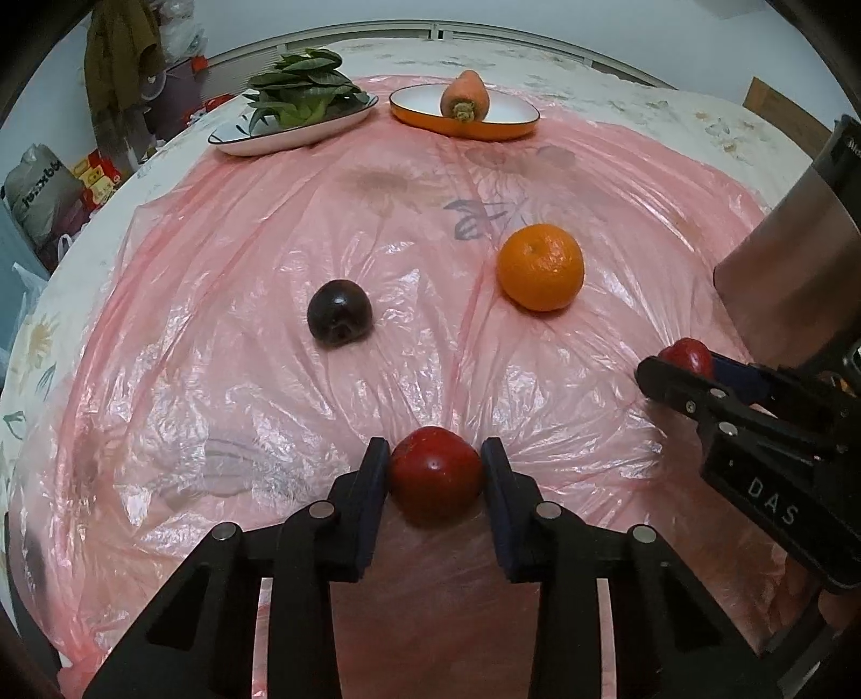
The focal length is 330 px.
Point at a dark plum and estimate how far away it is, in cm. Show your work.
Position in the image: (340, 312)
Edges: (307, 323), (370, 302)
Span in pixels = √((370 - 307)² + (323 - 302)²) = 66 px
Actual span ≈ 2.8 cm
Depth = focal length × actual span / span in pixels = 330 × 2.8 / 66 = 14.0 cm
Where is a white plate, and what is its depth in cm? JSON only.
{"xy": [280, 143], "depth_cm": 22.2}
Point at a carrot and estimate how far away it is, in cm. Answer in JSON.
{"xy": [466, 97], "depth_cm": 23.3}
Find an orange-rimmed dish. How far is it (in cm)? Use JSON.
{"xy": [463, 129], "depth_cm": 25.1}
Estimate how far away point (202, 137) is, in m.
0.29
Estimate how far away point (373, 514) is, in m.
0.08
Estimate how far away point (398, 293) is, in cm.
15.1
